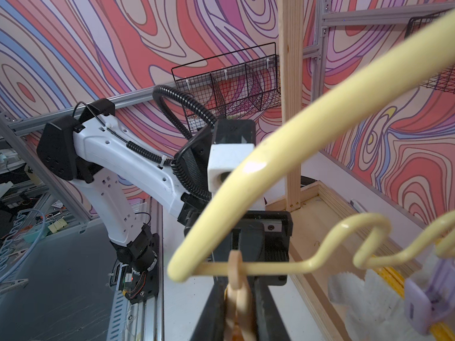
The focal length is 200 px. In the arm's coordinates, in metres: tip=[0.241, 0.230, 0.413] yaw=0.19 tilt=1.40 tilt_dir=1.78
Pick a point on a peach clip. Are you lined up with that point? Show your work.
Peach clip: at (237, 267)
Going straight down, the gripper lands at: (243, 290)
Offset right in the picture ≈ 0.000 m
Offset up in the picture ≈ -0.001 m
Picture right, in the arm's axes = (cos(yaw), sin(yaw)) = (cos(0.19), sin(0.19)) = (0.982, 0.189)
Picture up, in the arm's axes = (-sin(yaw), cos(yaw)) = (-0.189, 0.982)
Move = offset right × picture right + offset up × picture up = 0.000 × (0.982, 0.189) + (-0.001) × (-0.189, 0.982) = (0.000, -0.001) m
Target = tip + move = (0.241, 0.230) + (0.000, -0.001) = (0.241, 0.229) m
Distance to move = √(0.000² + (-0.001)²) = 0.001 m
Lined up (within 0.02 m)? 0.001 < 0.02, so yes
